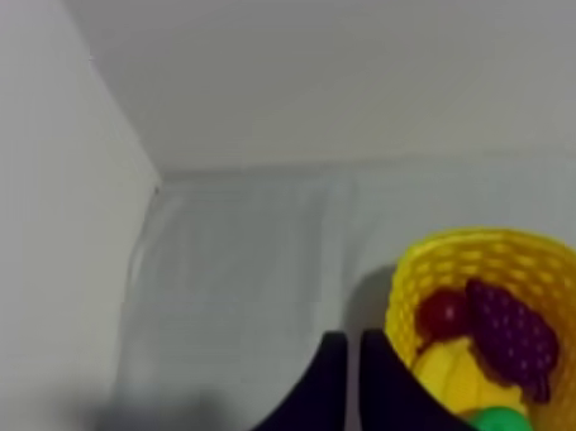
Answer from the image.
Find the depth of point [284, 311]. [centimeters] Approx. 53.5cm
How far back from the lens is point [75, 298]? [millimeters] Approx. 479mm
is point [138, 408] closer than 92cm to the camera Yes
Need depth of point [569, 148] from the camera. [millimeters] Approx. 551mm
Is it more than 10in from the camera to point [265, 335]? Yes
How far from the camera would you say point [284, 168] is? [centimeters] Approx. 65.0cm
